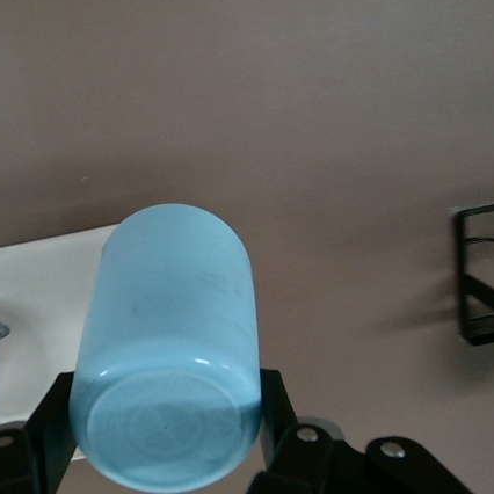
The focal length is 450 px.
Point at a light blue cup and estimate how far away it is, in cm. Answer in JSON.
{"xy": [165, 406], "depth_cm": 12.8}
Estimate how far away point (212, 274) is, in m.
0.160
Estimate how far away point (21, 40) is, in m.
0.347
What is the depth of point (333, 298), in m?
0.411
